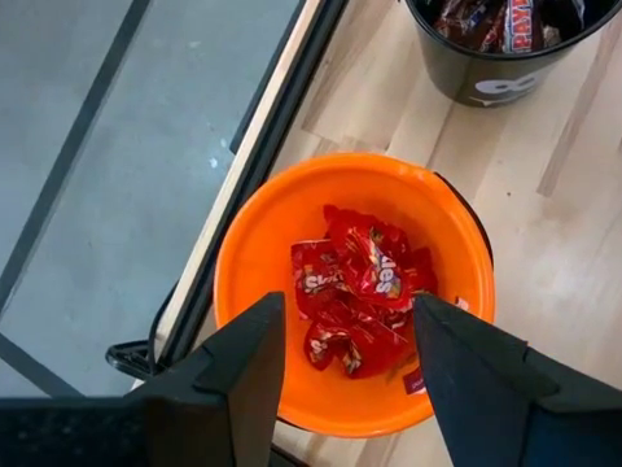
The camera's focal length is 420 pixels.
Depth of the spot at (176, 73) from the viewer?
Answer: 1.45 m or so.
Where along the depth axis is the spot at (167, 283), counting from the camera?
Answer: 1.34 m.
how much deeper in the frame is the spot at (96, 22) than the spot at (398, 263)
Answer: It's 1.26 m deeper.
how far is the spot at (398, 263) from the spot at (167, 283) in real life
Answer: 1.15 m or so.
Report the point-to-point distance between the spot at (176, 73) and the spot at (587, 97).
Answer: I get 1.38 m.
